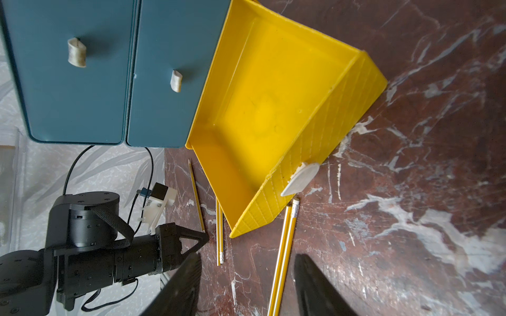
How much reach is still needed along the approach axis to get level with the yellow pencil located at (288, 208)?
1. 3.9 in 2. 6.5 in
1
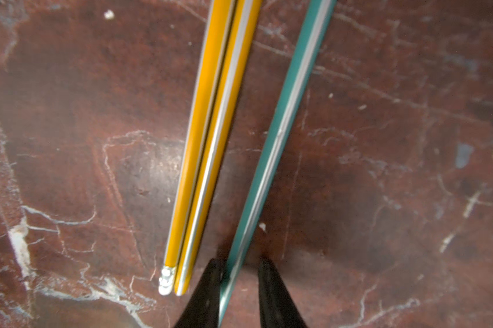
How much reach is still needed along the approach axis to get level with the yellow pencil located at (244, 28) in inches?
0.4 in.
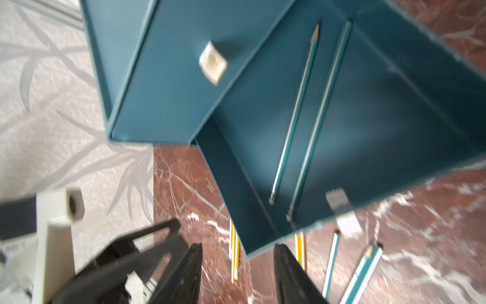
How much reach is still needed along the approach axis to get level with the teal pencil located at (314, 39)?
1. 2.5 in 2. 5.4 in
2
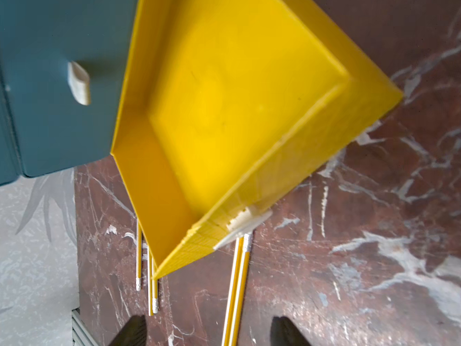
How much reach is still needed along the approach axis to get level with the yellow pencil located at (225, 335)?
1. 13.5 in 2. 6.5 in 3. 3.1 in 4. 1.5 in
3
